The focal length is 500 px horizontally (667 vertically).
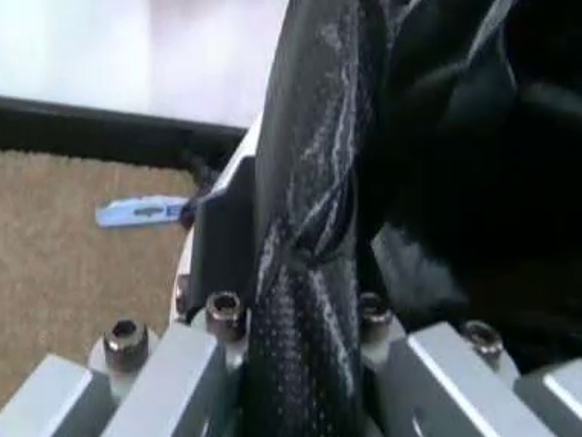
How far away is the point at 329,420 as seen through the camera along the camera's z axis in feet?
0.288

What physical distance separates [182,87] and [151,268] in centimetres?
14.3

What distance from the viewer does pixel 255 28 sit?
479 millimetres

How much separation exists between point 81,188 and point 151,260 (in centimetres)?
9.7

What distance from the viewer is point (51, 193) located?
484mm

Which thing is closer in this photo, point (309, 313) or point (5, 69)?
point (309, 313)

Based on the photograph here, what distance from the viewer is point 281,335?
0.091 m

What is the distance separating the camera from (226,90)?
51.9 centimetres

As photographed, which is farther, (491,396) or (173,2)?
(173,2)

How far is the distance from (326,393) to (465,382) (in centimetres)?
2.2

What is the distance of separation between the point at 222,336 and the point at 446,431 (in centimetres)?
4.2

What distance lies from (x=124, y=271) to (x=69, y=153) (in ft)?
0.397

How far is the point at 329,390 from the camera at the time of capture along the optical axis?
89mm

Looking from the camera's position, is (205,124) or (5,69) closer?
(5,69)

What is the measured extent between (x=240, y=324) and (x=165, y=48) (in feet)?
1.347

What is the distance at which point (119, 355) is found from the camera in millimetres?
89

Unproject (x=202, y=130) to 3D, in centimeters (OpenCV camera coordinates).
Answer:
(-9.8, -7.3, 53.9)

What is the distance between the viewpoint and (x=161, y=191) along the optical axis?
1.760ft

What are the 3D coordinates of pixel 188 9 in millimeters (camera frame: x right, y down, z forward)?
(-95, -146, 449)

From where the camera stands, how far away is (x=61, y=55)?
1.455 feet

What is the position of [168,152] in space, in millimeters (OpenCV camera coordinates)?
(-136, -56, 541)

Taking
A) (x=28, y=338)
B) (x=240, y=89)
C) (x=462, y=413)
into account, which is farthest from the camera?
(x=240, y=89)

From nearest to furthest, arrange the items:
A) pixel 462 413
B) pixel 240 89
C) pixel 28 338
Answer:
1. pixel 462 413
2. pixel 28 338
3. pixel 240 89
